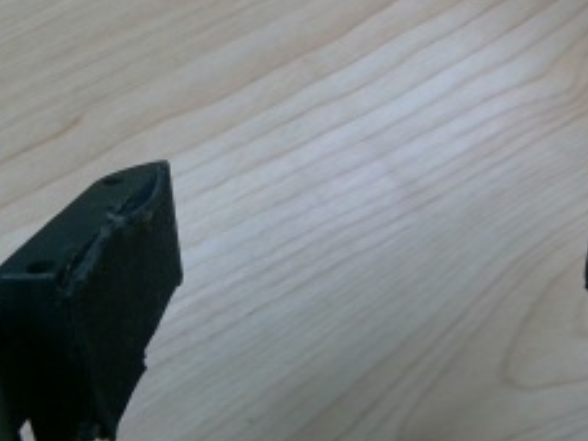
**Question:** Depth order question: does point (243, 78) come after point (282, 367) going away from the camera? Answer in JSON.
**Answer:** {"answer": true}

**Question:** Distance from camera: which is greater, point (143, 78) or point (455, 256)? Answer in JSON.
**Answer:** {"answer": "point (143, 78)"}

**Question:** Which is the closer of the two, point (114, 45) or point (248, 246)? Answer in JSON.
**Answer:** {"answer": "point (248, 246)"}

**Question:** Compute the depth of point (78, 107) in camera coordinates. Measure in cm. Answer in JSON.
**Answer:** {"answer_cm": 17.7}

